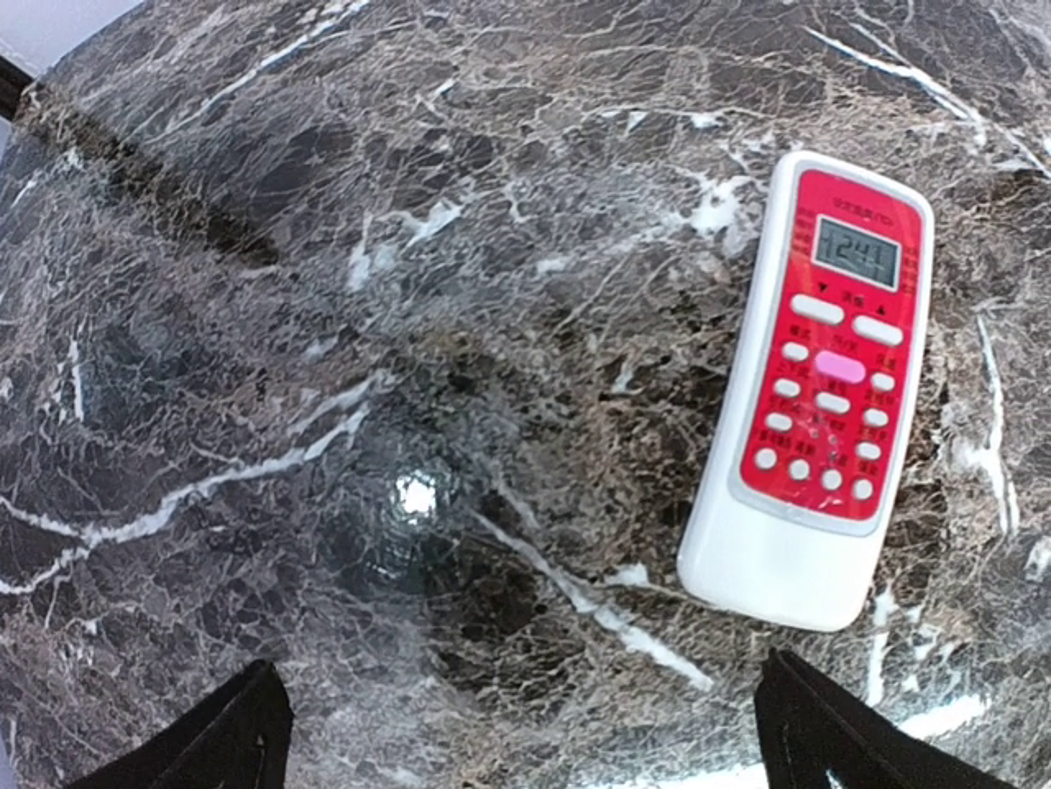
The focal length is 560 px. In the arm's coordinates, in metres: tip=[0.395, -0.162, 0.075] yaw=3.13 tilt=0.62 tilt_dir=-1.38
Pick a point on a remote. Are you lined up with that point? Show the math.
Remote: at (782, 541)
Where the gripper would land, going straight down: (554, 625)
Offset right in the image: about 0.061 m
Offset up in the image: about 0.023 m
Image right, in the arm's axes = (cos(yaw), sin(yaw)) = (cos(3.13), sin(3.13)) = (-1.000, 0.012)
Image up, in the arm's axes = (-sin(yaw), cos(yaw)) = (-0.012, -1.000)
Move = offset right * image right + offset up * image up = 0.061 * (-1.000, 0.012) + 0.023 * (-0.012, -1.000) = (-0.061, -0.022) m
New position = tip + move = (0.395, -0.162) + (-0.061, -0.022) = (0.334, -0.184) m
Distance to move = sqrt((-0.061)^2 + (-0.022)^2) = 0.065 m
Lined up (within 0.02 m)? 0.065 >= 0.02, so no
